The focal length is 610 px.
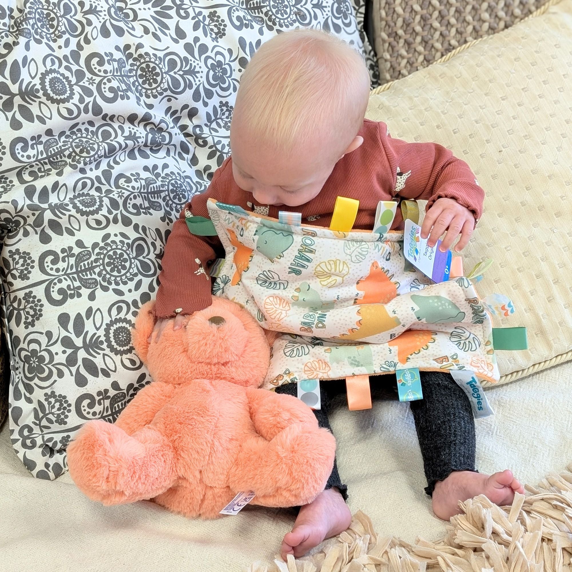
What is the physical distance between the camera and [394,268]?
908 millimetres

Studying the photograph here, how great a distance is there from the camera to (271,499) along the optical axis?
721mm

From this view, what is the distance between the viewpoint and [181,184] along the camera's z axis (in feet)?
3.37

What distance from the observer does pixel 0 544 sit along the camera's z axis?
737 mm

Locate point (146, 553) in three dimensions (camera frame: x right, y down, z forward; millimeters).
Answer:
(-165, 316, 715)

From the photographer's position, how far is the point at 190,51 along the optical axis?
1.05 metres

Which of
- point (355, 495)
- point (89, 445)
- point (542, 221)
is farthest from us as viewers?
point (542, 221)

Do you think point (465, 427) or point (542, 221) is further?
point (542, 221)

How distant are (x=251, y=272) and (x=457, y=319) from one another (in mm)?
307

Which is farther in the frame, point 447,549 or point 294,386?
point 294,386

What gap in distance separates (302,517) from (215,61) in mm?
773

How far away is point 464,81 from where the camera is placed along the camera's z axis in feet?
3.71

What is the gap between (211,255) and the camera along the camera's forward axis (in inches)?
37.8

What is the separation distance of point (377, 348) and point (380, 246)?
15 centimetres

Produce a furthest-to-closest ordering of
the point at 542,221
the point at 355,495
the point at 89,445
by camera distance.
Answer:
1. the point at 542,221
2. the point at 355,495
3. the point at 89,445

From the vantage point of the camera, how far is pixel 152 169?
101 cm

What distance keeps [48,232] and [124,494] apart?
41 cm

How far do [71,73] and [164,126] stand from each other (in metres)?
0.16

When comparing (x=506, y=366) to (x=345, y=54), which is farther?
(x=506, y=366)

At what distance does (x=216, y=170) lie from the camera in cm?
102

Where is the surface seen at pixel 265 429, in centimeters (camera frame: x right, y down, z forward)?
(-3, 18, 77)

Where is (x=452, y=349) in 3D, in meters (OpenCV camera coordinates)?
(0.24, 0.09, 0.87)

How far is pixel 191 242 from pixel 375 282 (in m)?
0.29
